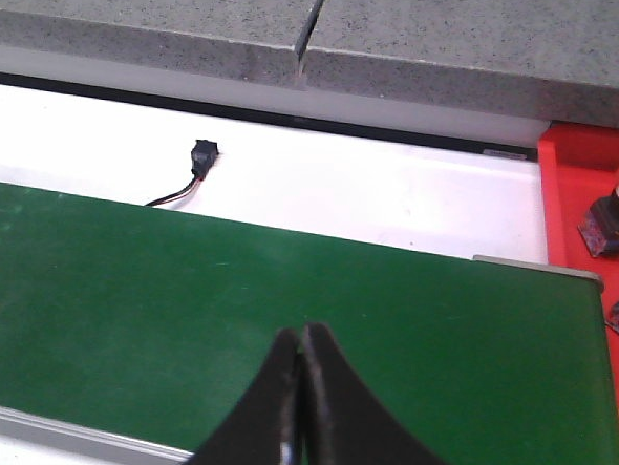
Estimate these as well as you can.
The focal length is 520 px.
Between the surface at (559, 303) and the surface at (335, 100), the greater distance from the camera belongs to the surface at (335, 100).
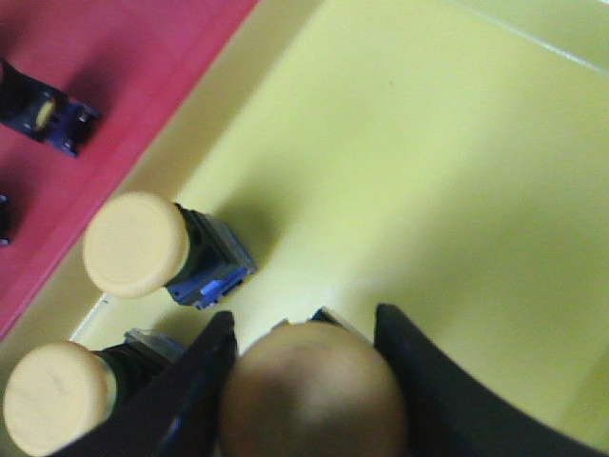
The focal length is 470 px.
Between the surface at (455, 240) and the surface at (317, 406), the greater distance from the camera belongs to the surface at (455, 240).
